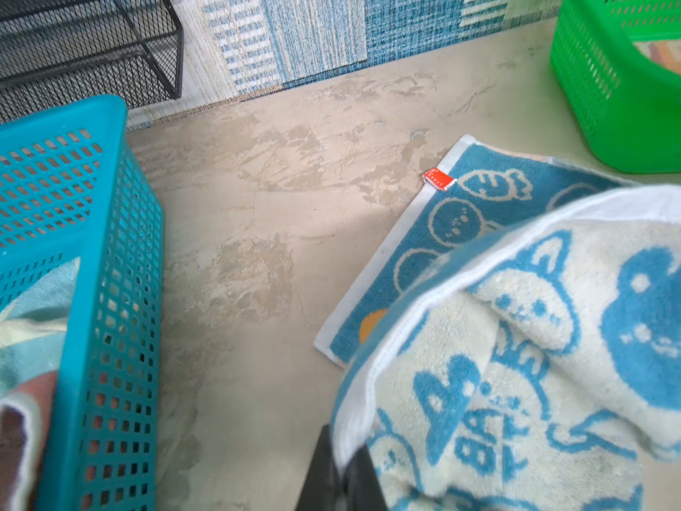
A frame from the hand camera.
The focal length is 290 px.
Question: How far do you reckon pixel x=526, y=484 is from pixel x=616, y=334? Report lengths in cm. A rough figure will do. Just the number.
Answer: 8

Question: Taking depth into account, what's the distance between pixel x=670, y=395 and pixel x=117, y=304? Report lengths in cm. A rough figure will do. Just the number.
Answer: 30

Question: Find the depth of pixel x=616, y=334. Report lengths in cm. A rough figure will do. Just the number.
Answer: 12

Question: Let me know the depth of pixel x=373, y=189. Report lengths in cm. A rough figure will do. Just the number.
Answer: 29

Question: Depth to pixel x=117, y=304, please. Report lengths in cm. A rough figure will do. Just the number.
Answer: 19

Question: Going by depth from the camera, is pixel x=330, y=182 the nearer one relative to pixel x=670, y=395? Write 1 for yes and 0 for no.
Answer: 0

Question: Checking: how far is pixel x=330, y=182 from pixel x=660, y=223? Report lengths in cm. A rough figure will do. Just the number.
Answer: 24

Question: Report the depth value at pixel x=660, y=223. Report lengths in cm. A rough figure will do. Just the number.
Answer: 12

